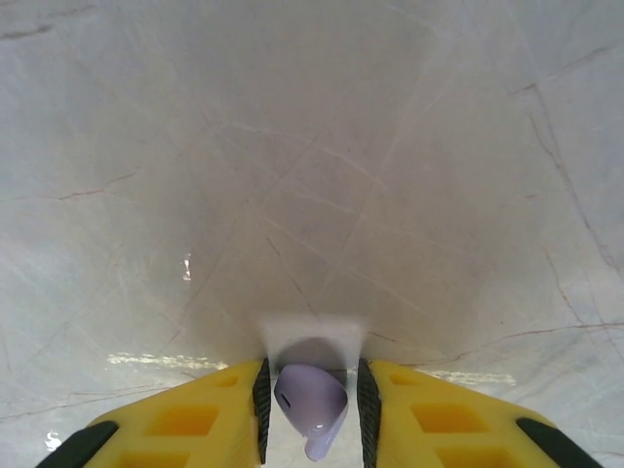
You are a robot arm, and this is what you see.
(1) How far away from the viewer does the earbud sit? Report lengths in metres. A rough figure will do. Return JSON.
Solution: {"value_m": 0.09}
